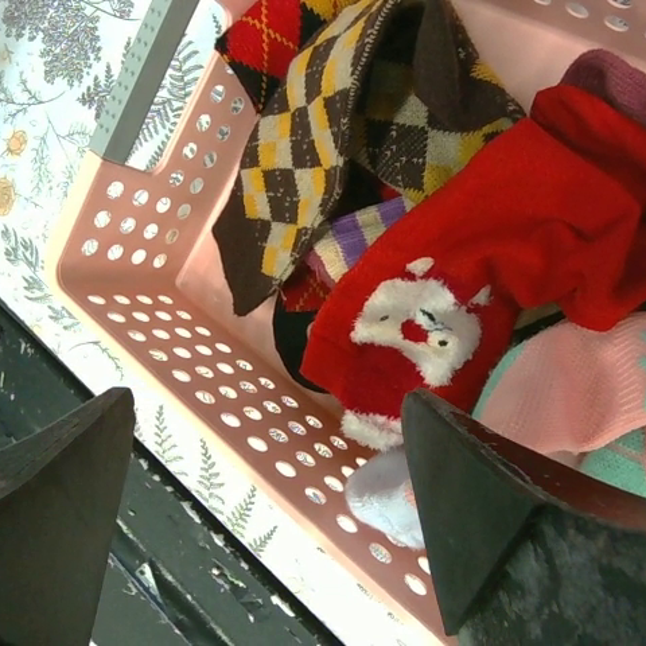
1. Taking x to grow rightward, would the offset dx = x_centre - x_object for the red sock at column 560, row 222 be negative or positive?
Negative
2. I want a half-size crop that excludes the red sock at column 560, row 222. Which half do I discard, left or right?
Right
